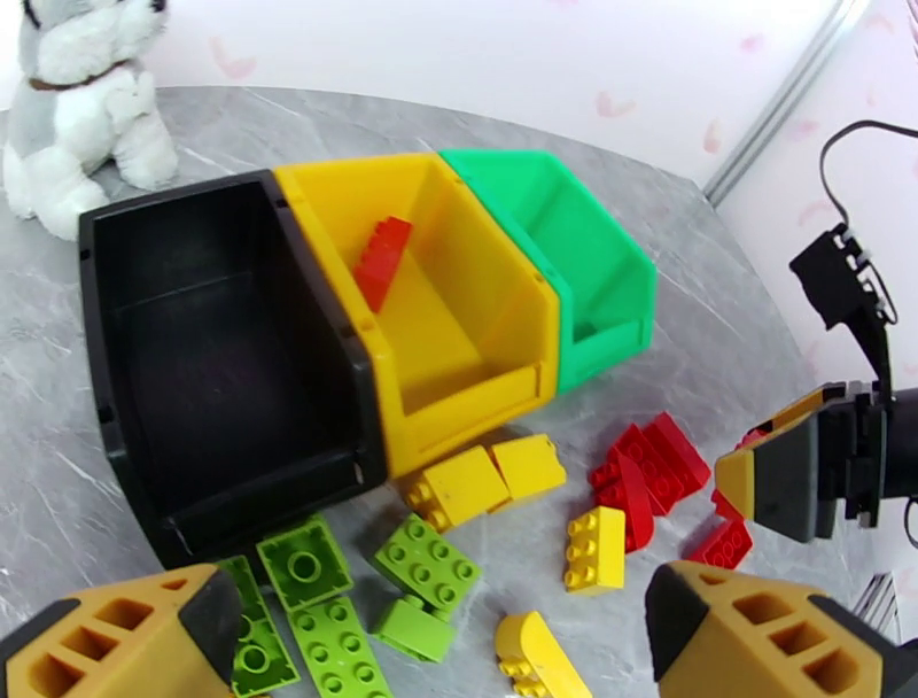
Which would turn out longer in real life, the yellow bin at (460, 342) or the yellow brick at (460, 488)?
The yellow bin

If you start at the yellow brick at (460, 488) and move toward the yellow bin at (460, 342) in the picture, do you go down or up?
Up

In the image, going from the black bin at (231, 366) to the yellow lego at (594, 553), is the direction up or down?
Down

In the picture, would the yellow lego at (594, 553) be moved right or left to get to the black bin at (231, 366)?
Left

Across the image, toward the yellow bin at (460, 342), which way does the black bin at (231, 366) need to go? Left or right?
Right

The black bin at (231, 366): which way does the yellow brick at (460, 488) have to move to get there, right or left?
Left

